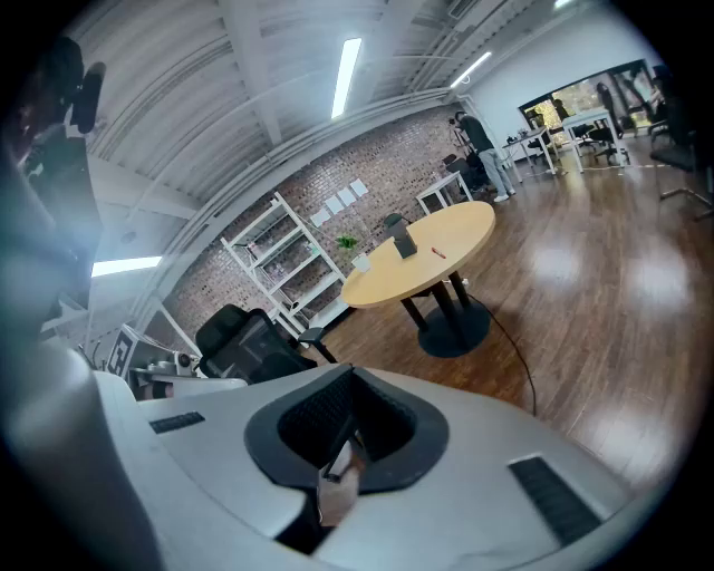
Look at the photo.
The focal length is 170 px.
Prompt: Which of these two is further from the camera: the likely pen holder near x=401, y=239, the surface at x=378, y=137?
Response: Probably the surface at x=378, y=137.

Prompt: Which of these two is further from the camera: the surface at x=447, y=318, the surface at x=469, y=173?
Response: Probably the surface at x=469, y=173.

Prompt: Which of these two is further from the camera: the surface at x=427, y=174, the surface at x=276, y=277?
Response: Probably the surface at x=427, y=174.

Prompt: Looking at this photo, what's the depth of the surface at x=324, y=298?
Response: 2.88 m.

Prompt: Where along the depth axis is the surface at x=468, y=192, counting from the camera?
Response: 2.50 m, roughly.

